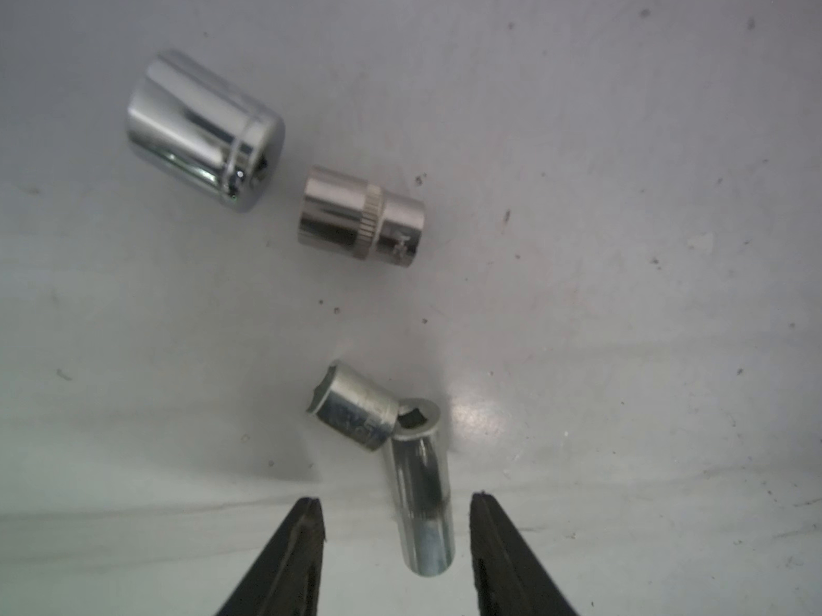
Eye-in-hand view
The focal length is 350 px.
- jaws-to-short shiny steel socket near 200,130 translation (mm; positive means right and up and forward): (-33, 86, 9)
- gripper lateral delta to the short silver socket near 354,406 (mm; use signs: + is right): -7
- the short silver socket near 354,406 forward distance from tips along the approach axis (mm): 7
- required vertical gripper shift to the short silver socket near 354,406, wrist frame (mm; use signs: + is up): 27
